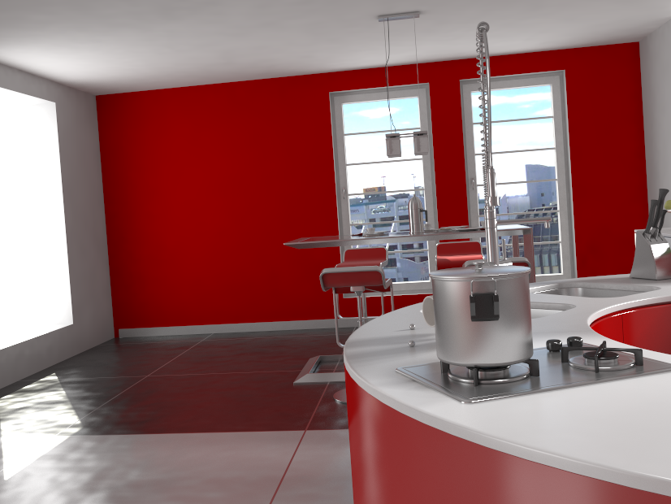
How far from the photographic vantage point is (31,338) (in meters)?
6.04

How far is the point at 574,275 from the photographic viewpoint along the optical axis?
285 inches

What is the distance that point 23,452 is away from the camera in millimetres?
3940

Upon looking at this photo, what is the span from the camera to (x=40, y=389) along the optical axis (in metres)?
5.44

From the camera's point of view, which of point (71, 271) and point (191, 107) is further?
point (191, 107)

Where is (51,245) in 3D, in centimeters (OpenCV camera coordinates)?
(-270, -6, 676)

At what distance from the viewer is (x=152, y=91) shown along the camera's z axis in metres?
7.47

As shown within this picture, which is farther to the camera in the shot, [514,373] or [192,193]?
[192,193]

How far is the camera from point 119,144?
7550 millimetres

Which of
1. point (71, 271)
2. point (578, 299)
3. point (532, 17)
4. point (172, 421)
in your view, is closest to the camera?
point (578, 299)

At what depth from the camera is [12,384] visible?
5.70 meters

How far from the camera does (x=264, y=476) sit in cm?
337

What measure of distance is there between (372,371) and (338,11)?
4036mm

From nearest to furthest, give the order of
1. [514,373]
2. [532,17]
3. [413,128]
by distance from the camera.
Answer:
[514,373]
[532,17]
[413,128]

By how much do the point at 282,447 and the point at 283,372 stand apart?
174 centimetres

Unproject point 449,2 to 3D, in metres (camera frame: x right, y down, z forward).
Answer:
(0.80, -1.75, 5.04)

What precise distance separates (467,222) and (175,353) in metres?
3.10

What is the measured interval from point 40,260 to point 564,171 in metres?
5.17

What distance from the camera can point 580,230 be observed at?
710 cm

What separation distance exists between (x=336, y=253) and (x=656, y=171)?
3.10 meters

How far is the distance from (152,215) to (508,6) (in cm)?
419

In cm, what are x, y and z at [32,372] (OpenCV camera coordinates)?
(-256, 102, 604)

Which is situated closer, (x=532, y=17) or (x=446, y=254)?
(x=532, y=17)
